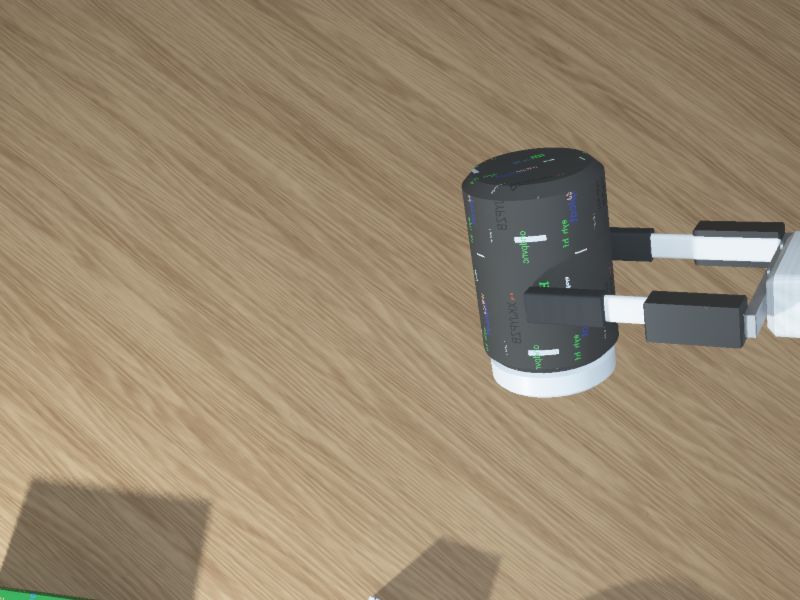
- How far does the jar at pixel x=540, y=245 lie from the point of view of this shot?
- About 57.5 centimeters
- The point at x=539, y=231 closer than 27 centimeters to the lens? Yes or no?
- No
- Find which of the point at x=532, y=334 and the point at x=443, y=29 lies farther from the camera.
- The point at x=443, y=29
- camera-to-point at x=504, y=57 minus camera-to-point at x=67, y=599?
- About 18.4 centimeters
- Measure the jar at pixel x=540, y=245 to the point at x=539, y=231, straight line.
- About 0.8 centimeters
